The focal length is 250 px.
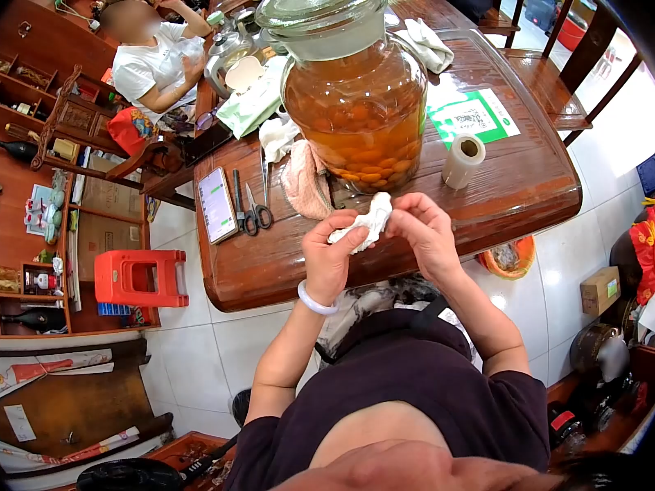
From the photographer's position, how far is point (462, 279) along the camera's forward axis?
27.0cm

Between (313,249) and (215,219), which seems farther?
(215,219)

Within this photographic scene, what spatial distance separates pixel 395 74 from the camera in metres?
0.19

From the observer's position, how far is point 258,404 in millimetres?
317

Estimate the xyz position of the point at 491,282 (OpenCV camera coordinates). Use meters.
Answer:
(0.738, 0.164, 0.939)

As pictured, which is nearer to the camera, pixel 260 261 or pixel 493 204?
pixel 493 204

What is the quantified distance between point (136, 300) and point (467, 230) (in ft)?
4.58

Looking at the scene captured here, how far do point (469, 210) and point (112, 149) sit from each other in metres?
1.38

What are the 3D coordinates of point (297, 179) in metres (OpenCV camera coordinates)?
(-0.050, -0.114, 0.422)

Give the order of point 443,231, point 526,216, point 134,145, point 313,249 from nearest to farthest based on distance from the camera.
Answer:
point 443,231 < point 313,249 < point 526,216 < point 134,145

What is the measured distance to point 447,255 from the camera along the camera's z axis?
0.26 meters

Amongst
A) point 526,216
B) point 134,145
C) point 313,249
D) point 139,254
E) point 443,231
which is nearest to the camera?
point 443,231

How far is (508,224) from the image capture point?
13.89 inches

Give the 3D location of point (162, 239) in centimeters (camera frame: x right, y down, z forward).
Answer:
(-110.8, -3.7, 143.3)

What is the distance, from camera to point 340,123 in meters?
0.26

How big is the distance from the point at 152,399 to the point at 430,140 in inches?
80.95

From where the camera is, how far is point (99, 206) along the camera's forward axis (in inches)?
41.82

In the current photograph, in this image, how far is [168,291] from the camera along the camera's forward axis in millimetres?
1179

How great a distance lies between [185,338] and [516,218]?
5.228 ft

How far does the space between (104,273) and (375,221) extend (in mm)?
1282

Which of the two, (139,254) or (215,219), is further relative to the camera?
(139,254)

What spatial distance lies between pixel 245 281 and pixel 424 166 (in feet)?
1.30

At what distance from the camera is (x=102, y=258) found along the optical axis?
2.826 feet
